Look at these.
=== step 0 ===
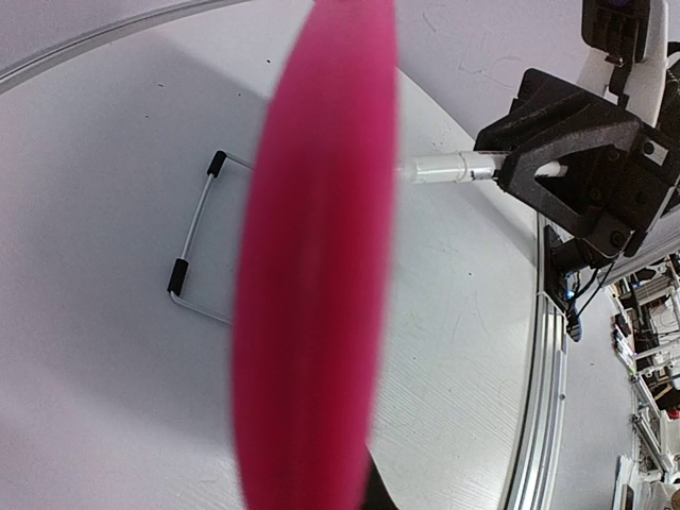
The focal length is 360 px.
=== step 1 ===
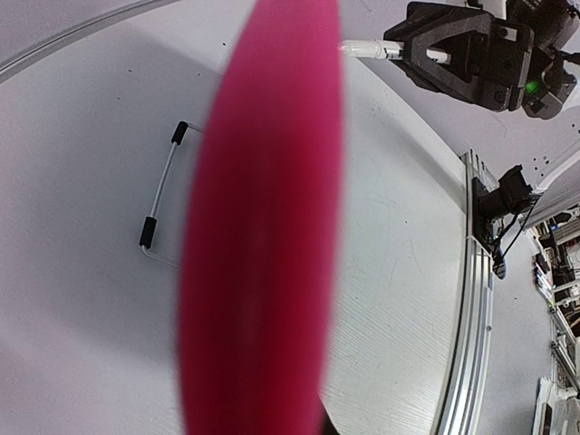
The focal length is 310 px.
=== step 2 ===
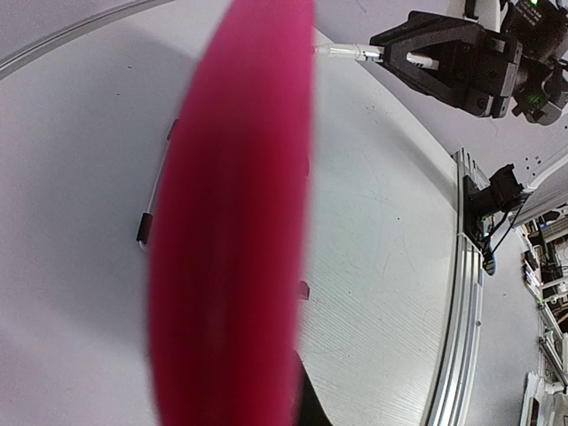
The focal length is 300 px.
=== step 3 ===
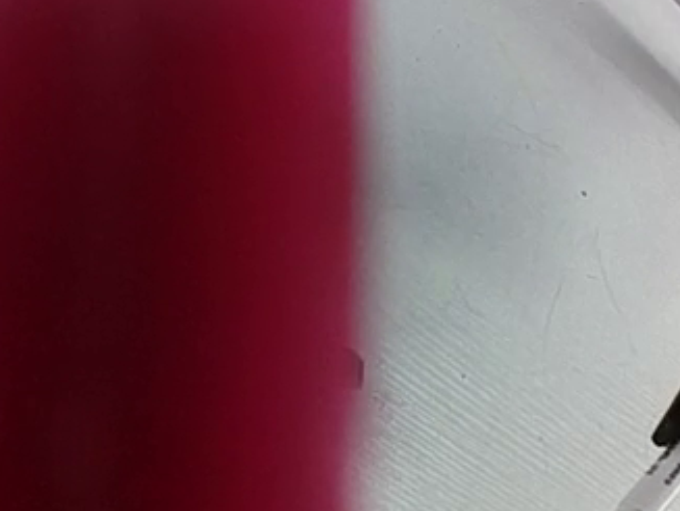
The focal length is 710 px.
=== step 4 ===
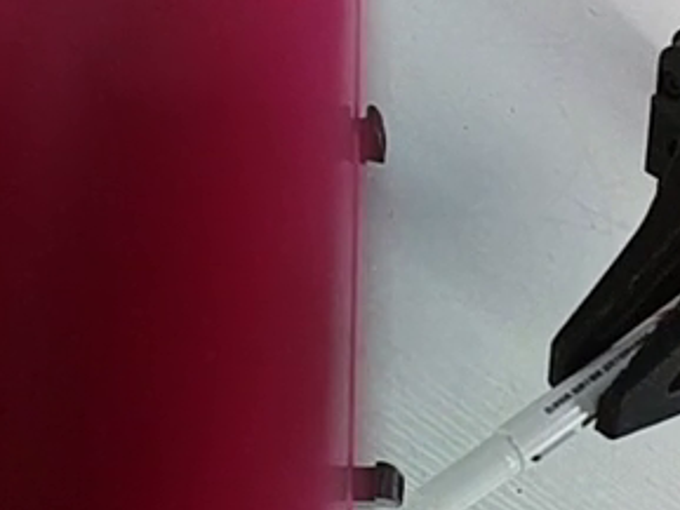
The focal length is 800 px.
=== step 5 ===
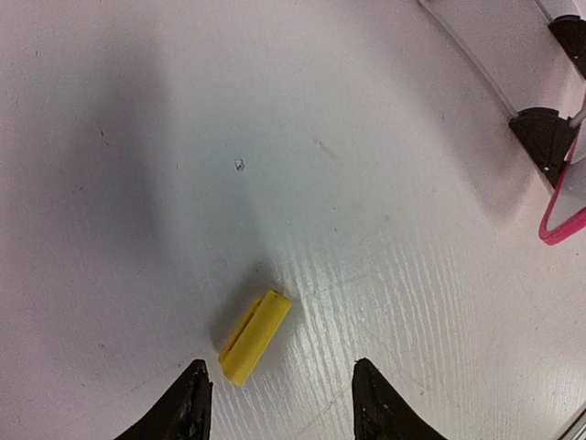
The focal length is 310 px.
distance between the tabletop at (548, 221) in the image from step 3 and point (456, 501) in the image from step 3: 19 centimetres
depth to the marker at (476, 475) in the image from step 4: 14 centimetres
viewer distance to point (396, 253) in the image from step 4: 36 centimetres
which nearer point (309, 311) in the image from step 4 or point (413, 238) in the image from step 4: point (309, 311) in the image from step 4
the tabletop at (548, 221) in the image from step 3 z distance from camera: 43 centimetres
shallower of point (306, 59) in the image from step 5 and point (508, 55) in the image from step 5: point (306, 59) in the image from step 5
